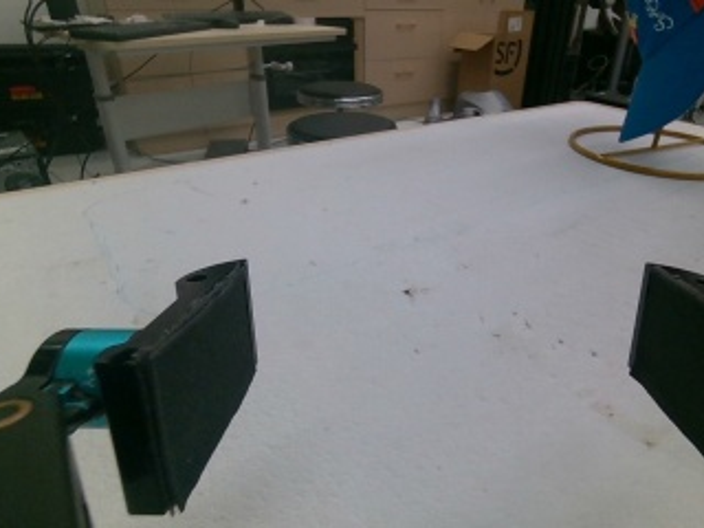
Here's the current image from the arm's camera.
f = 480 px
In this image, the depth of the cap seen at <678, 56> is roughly 34.3 centimeters.
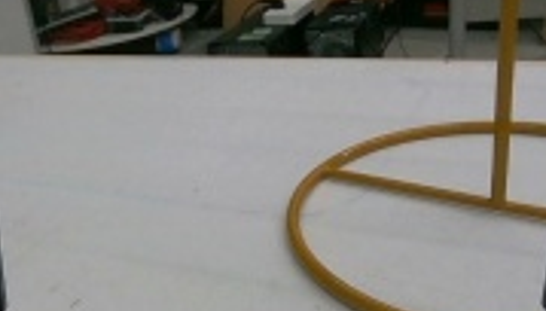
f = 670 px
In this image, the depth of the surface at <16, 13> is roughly 249.9 centimeters.
